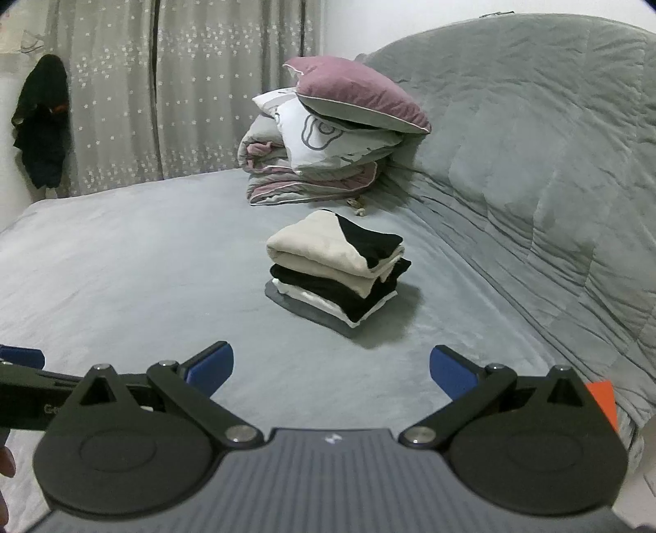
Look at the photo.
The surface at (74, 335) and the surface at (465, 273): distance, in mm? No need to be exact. 782 mm
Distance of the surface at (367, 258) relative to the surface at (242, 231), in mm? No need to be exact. 492 mm
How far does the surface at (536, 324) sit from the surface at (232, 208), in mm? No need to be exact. 908 mm
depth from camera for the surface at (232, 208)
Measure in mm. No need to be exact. 961 mm
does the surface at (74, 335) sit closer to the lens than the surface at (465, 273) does yes
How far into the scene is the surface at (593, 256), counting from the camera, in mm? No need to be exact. 343 mm
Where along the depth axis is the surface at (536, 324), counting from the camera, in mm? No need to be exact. 434 mm
